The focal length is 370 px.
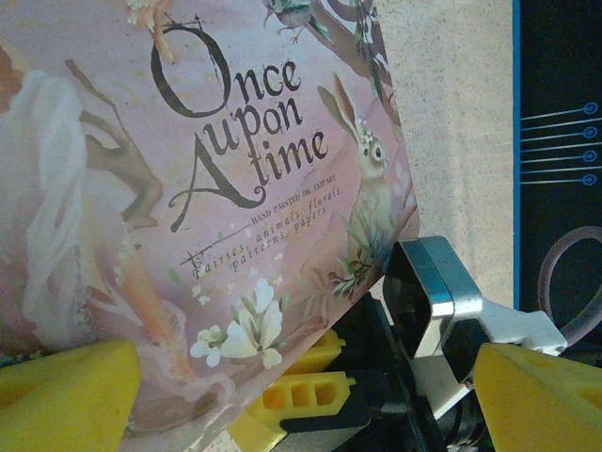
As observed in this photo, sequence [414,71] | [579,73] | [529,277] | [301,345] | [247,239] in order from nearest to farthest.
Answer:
[247,239] < [301,345] < [414,71] < [579,73] < [529,277]

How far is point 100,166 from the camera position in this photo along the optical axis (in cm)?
9.0

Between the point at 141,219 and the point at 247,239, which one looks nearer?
the point at 141,219

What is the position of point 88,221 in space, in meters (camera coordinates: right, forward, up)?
(-0.052, 0.089, 0.001)

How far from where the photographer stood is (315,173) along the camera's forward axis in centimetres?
14.3

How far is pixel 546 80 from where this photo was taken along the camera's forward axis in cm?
60.0

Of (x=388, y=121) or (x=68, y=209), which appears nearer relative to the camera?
(x=68, y=209)

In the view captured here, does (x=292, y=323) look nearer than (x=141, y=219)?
No

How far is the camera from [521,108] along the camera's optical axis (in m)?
0.63

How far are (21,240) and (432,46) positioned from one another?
0.41 meters

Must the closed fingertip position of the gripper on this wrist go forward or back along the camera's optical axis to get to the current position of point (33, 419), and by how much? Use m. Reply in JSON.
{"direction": "back", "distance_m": 0.034}

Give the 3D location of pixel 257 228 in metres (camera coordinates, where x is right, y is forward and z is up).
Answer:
(-0.015, 0.125, -0.001)

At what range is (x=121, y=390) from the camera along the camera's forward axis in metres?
0.09

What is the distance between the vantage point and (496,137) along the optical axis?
20.80 inches

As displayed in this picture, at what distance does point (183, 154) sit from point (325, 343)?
12.0cm

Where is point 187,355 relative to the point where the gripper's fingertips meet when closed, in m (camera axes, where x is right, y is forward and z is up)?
(-0.035, 0.017, -0.005)

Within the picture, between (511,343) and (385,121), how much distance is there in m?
0.11

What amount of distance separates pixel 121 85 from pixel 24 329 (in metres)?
0.06

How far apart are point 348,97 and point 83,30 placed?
3.96 inches

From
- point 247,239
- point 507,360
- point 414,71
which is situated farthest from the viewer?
point 414,71

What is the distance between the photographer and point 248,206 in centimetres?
12.3

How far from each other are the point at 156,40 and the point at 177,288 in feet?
0.23

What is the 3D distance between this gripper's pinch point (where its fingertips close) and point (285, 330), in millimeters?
44

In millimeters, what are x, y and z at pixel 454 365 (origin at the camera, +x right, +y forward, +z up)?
(62, 146, -56)

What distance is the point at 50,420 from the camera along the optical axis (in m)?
0.06

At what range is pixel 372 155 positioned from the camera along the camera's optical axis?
6.66 inches

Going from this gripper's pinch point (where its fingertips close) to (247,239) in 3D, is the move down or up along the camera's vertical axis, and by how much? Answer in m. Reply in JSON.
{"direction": "up", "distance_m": 0.030}
